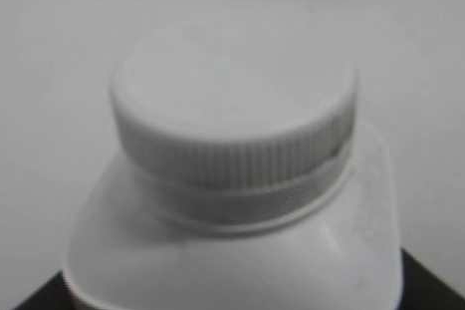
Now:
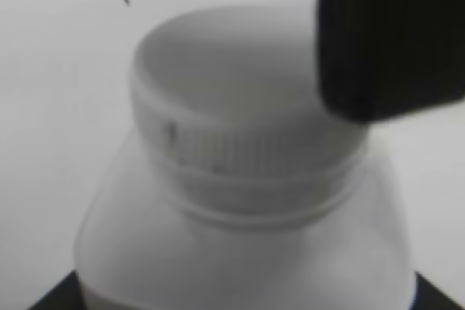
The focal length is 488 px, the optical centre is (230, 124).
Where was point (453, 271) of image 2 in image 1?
out of view
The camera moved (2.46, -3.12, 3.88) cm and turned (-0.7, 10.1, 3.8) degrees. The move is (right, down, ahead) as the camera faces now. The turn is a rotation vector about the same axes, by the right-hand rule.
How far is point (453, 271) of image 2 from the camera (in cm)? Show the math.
Same point in image 1: out of view, so can't triangulate
Depth by eye ≈ 17.0 cm
